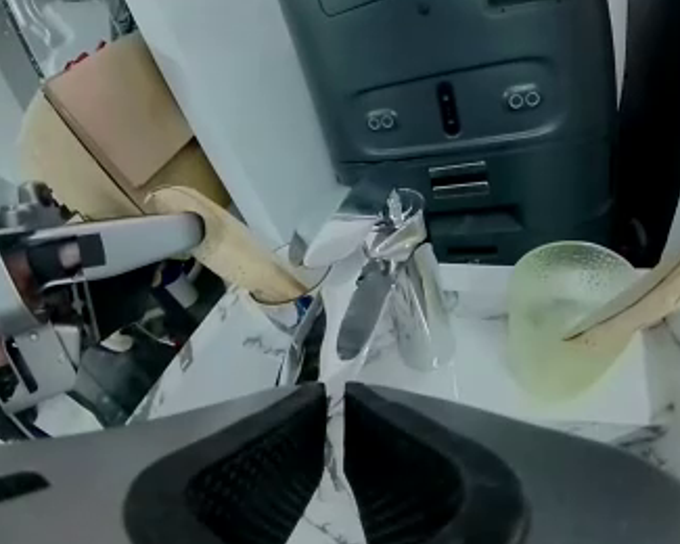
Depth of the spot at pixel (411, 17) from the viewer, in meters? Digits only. 0.362
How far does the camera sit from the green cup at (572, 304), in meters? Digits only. 0.200
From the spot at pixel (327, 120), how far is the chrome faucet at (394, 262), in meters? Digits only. 0.495
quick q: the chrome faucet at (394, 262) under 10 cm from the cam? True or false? false
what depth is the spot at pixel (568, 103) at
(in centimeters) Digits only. 37.6
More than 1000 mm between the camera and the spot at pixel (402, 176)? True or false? false
